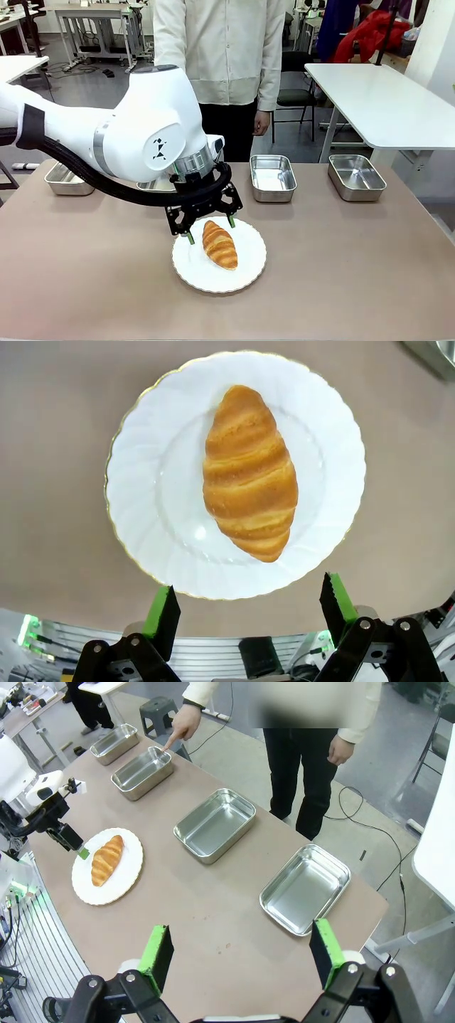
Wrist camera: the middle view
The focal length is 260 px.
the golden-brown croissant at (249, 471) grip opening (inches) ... 2.5
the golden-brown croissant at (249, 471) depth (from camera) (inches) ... 6.5
